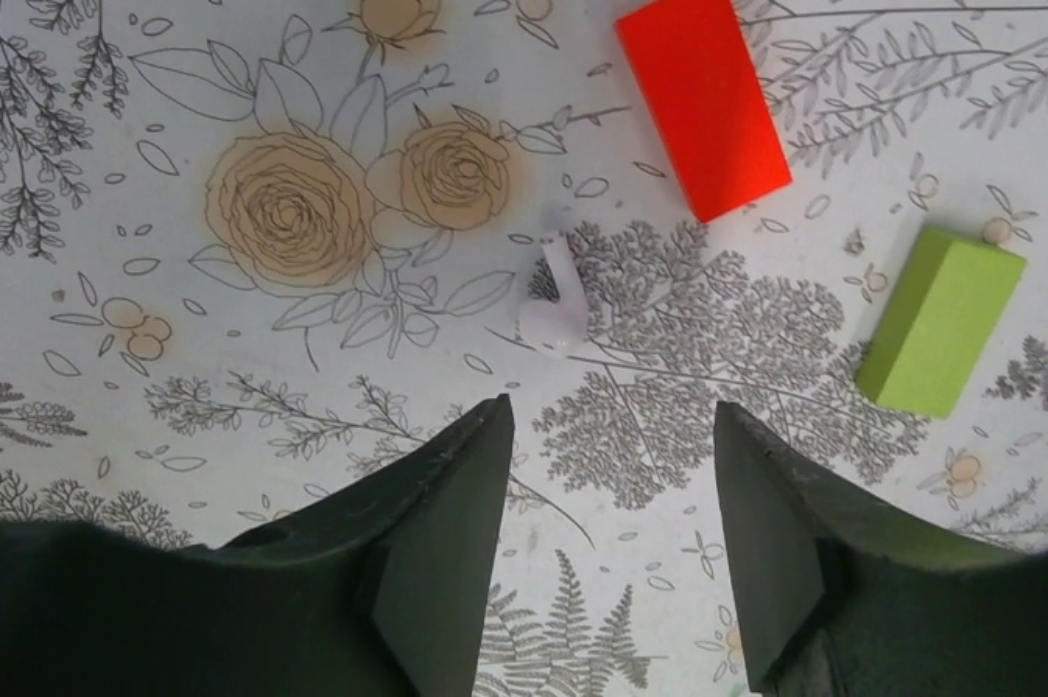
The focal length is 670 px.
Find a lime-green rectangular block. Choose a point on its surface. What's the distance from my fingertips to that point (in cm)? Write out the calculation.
Where the fingertips would meet: pixel (610, 415), depth ≈ 14.9 cm
Lime-green rectangular block: pixel (941, 321), depth ≈ 18.0 cm
Ahead = object depth − fingertip depth = 18.0 − 14.9 = 3.1 cm
Right of the fingertips ≈ 8.9 cm
Down from the fingertips ≈ -2.1 cm
Straight-line distance = √(ahead² + right² + down²) = √(3.1² + 8.9² + (-2.1)²) = 9.7 cm
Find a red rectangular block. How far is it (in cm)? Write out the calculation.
Location: (701, 94)
Edges: (654, 120), (759, 76)
Apparent span = √((759 − 654)² + (120 − 76)²) = 114 px
Physical span ≈ 2.5 cm
Depth = focal length × physical span ÷ apparent span = 670 × 2.5 ÷ 114 = 14.7 cm
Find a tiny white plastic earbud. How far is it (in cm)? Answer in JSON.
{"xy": [561, 321], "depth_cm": 17.5}
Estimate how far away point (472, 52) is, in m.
0.153
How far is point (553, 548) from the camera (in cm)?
21.1
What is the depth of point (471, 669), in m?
0.111
